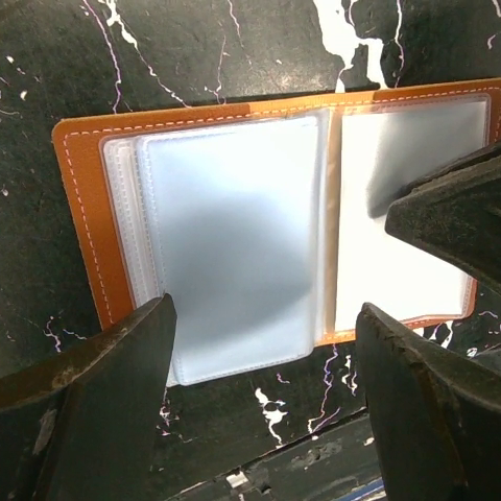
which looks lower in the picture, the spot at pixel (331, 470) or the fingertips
the spot at pixel (331, 470)
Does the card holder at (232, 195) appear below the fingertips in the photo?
no
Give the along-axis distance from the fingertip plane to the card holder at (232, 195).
1.1 in
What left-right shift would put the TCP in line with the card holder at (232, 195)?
left by 0.4 in
